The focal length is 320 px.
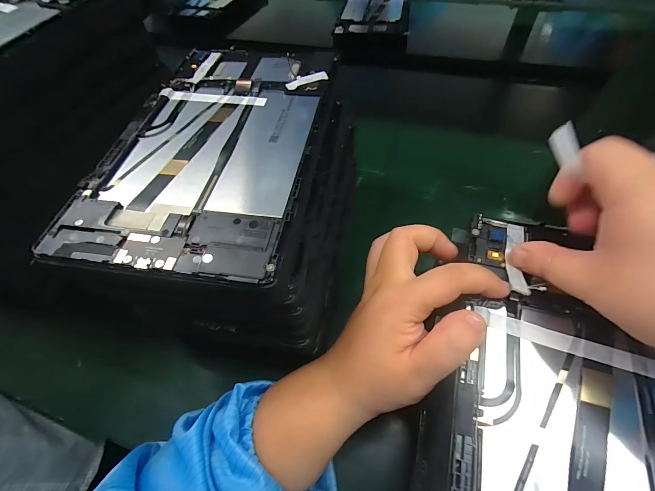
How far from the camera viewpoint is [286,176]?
206 millimetres

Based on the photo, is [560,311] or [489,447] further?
[560,311]

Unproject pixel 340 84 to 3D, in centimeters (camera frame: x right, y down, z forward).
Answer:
(2.9, -37.5, 73.4)

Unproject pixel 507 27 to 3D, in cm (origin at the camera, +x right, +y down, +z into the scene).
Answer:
(47.3, -57.5, 83.2)

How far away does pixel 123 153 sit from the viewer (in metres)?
0.233

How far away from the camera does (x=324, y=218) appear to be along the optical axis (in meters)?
0.261

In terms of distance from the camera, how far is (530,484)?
14.5cm

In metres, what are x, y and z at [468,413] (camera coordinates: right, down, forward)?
(0.071, 0.085, 0.159)

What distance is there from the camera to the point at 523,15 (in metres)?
0.799

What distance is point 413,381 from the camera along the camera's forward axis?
0.564 ft

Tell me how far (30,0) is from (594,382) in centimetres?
48.1

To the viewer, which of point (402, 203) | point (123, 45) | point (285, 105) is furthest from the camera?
point (402, 203)

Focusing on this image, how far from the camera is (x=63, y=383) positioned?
0.467 meters

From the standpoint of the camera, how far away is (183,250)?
0.578ft

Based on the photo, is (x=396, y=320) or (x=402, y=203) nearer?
(x=396, y=320)

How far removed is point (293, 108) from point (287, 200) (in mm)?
99

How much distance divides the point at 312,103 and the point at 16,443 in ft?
1.687

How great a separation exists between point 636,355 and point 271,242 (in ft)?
0.672

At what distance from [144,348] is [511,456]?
2.021ft

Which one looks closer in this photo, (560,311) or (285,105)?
(560,311)

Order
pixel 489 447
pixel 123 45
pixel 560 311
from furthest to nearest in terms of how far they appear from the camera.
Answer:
pixel 123 45
pixel 560 311
pixel 489 447

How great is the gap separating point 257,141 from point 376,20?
65.3 centimetres

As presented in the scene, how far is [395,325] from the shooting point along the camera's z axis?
18.0 centimetres
